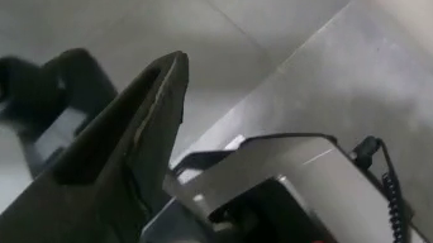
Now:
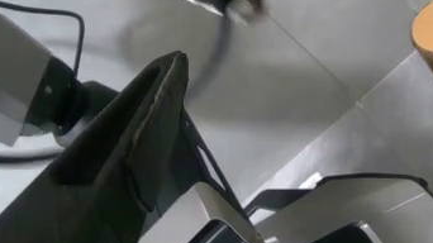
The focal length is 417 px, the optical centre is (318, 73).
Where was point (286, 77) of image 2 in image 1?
[210, 47]
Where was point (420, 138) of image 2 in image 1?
[335, 99]
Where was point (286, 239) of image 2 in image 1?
[213, 195]
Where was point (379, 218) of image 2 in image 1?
[294, 171]
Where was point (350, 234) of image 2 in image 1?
[269, 187]
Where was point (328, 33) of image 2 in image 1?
[250, 5]
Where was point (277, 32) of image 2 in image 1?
[202, 4]
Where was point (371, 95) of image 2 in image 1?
[291, 61]
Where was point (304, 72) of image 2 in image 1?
[227, 42]
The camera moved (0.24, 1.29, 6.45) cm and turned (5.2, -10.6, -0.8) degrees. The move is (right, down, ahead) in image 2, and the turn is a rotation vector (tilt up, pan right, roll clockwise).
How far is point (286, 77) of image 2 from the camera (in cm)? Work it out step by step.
Match in image 1: (210, 47)
Lens distortion: small
Without the rotation = (210, 47) rotated by (-5.2, 10.6, 0.8) degrees = (290, 84)
Disparity in y = 84 − 77 = 7 px, too small to triangulate
Estimated depth ≈ 76.7 cm
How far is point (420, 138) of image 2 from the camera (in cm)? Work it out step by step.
Match in image 1: (335, 99)
Lens distortion: small
Without the rotation = (335, 99) rotated by (-5.2, 10.6, 0.8) degrees = (414, 139)
Disparity in x = 414 − 420 = -6 px, too small to triangulate
Estimated depth ≈ 84.1 cm
